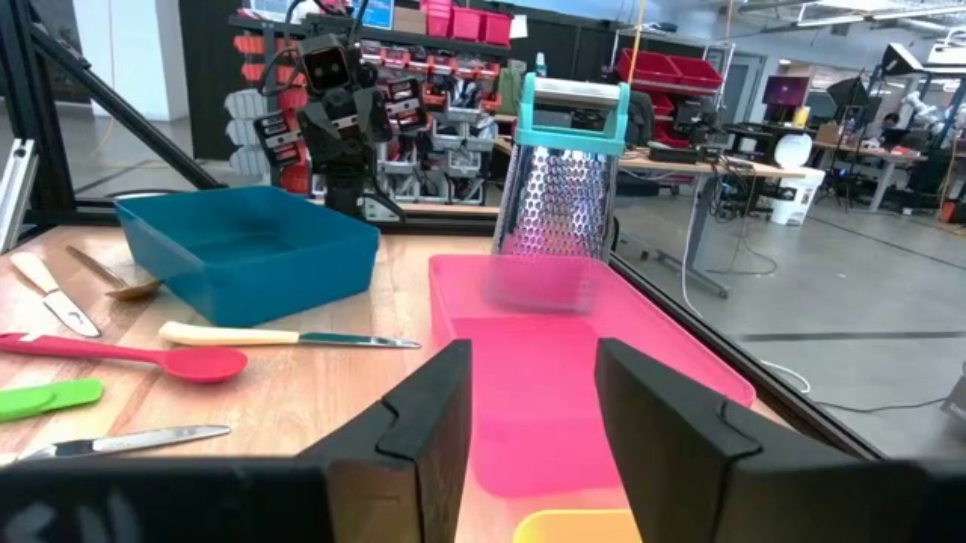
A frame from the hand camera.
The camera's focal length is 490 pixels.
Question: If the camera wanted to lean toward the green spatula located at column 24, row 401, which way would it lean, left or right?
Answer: Left

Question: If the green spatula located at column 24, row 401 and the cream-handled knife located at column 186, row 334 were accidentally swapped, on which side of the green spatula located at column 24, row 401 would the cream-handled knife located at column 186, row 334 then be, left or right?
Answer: Left

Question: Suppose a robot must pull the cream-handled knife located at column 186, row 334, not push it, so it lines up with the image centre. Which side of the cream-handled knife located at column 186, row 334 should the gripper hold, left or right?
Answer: Right

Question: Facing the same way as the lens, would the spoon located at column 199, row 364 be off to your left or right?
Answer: Left

